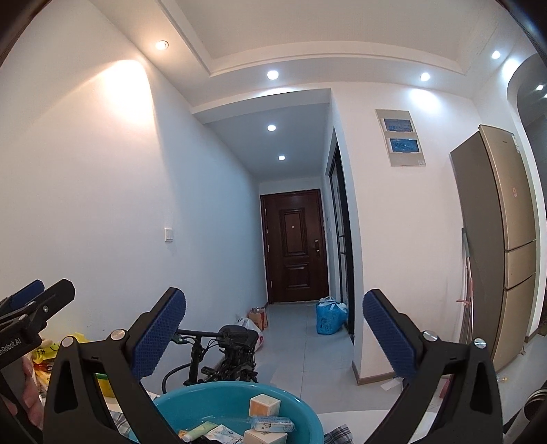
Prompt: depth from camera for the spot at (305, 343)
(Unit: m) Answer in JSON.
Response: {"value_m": 2.101}

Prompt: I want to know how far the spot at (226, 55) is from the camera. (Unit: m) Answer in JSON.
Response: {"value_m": 1.294}

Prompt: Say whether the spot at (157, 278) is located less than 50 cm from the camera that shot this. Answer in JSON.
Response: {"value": false}

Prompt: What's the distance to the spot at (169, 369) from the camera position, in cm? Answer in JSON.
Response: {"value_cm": 99.4}

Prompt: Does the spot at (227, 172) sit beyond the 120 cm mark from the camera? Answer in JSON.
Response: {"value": true}

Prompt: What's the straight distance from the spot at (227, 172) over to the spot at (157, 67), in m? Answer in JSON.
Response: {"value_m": 1.551}

